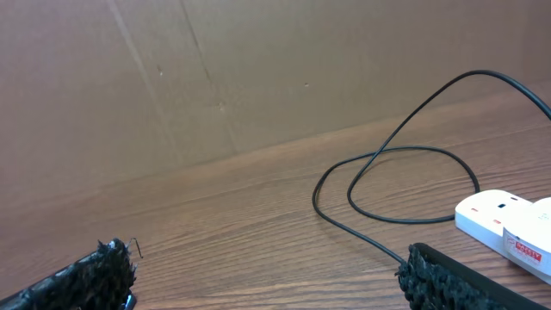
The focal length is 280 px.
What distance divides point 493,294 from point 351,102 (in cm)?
56.4

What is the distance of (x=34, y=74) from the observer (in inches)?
24.21

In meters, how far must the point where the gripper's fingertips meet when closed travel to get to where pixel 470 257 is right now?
0.270

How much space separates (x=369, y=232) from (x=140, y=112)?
0.550 m

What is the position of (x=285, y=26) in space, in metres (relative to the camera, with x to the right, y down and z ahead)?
(0.024, -0.248, 0.542)

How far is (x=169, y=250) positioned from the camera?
41.6 cm

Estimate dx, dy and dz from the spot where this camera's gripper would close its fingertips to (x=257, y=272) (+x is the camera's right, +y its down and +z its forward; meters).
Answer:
(-0.018, 0.106, 0.234)

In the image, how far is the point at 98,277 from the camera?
7.5 centimetres

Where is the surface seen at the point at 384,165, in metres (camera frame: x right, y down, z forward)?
(0.178, 0.019, 0.447)

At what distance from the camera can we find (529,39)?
517 millimetres

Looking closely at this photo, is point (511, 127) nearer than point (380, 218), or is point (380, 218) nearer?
point (380, 218)

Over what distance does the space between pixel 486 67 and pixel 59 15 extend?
860mm

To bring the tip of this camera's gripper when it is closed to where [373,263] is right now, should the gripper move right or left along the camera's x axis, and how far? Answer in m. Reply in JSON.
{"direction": "right", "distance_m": 0.107}

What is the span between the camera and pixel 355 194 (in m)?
0.406

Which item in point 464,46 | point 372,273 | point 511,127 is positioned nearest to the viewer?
point 372,273

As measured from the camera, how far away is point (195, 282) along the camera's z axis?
1.126 feet

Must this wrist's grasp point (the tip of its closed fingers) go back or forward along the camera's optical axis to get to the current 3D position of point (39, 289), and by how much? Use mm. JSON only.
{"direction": "back", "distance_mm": 33}

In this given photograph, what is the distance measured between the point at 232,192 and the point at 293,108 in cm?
22.8

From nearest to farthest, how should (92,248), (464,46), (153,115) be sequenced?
(92,248)
(464,46)
(153,115)

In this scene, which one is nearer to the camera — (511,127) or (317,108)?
(511,127)

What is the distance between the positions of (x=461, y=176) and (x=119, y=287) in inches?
16.48

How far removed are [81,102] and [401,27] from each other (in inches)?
27.67

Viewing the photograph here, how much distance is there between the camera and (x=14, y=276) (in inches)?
18.52

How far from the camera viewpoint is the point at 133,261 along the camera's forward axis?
41.6 cm

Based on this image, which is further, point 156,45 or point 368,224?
point 156,45

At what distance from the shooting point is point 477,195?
0.304m

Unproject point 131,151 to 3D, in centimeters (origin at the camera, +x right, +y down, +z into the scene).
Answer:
(-34.6, -0.6, 67.8)
